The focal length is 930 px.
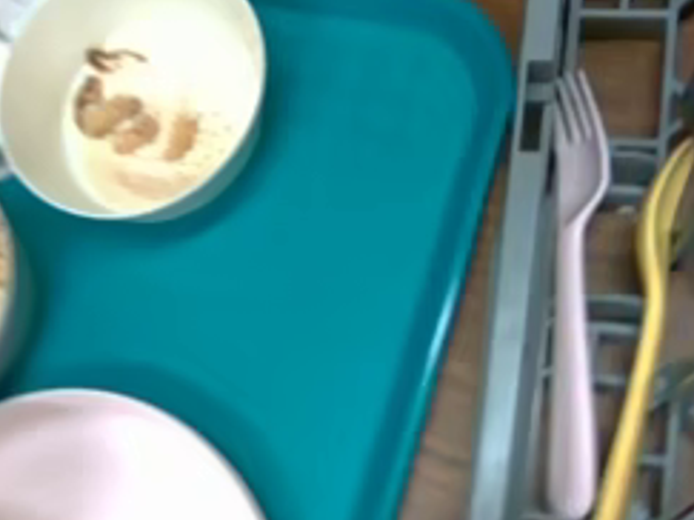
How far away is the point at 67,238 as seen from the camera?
41.7cm

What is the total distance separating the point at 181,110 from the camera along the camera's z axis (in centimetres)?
41.0

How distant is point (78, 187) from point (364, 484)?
0.591ft

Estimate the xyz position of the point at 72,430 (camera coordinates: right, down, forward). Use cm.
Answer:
(-11.8, 7.3, 38.3)

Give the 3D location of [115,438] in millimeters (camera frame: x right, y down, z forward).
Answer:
(-98, 76, 381)

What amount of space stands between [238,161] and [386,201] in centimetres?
6.5

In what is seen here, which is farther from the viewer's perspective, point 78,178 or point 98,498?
point 78,178

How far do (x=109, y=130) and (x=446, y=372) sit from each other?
0.184 m

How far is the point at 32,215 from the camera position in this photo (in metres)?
0.423

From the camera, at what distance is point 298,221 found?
0.401 m

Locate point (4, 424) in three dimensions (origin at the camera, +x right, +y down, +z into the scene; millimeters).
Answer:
(-148, 71, 382)

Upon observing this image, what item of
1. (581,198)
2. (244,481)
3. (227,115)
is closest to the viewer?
(581,198)

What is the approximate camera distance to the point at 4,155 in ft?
1.353

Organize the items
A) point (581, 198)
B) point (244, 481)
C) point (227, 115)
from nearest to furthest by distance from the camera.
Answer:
point (581, 198), point (244, 481), point (227, 115)

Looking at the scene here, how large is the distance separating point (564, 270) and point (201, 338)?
15.0 cm

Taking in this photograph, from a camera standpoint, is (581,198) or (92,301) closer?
(581,198)

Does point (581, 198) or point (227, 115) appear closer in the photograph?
point (581, 198)

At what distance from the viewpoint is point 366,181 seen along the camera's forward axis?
40.1cm

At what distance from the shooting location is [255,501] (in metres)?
0.373

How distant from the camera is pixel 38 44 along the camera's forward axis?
401 mm

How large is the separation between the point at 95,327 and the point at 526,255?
0.677 ft

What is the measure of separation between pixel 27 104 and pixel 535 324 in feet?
0.790

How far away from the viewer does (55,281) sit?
0.413 m
